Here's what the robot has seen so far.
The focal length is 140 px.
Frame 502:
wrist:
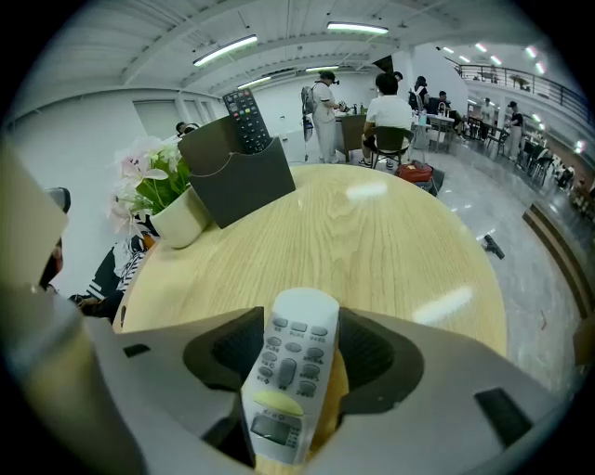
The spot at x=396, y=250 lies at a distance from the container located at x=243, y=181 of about 238 millimeters.
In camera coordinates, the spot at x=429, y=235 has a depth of 138 millimeters.
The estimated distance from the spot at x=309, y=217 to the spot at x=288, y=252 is 65 millimeters.
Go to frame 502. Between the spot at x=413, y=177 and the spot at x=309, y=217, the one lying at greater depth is the spot at x=413, y=177.
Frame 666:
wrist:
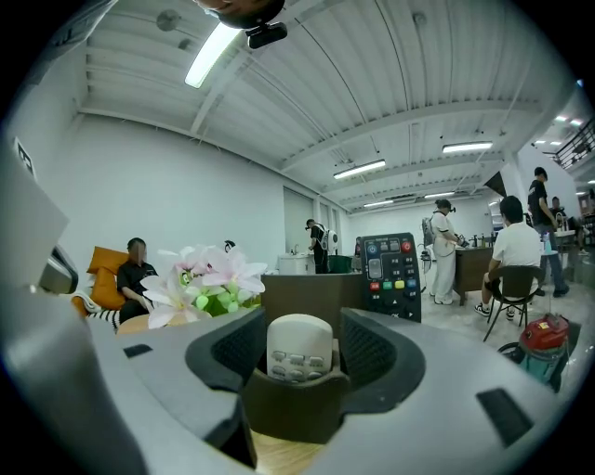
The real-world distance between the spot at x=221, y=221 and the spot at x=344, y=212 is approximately 4700 millimeters.
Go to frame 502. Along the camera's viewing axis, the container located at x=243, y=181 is 213 millimeters out.
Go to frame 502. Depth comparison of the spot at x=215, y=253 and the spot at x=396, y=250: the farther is the spot at x=215, y=253.
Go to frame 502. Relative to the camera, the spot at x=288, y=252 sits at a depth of 167 millimeters.
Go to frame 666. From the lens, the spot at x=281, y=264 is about 2910 millimeters away.
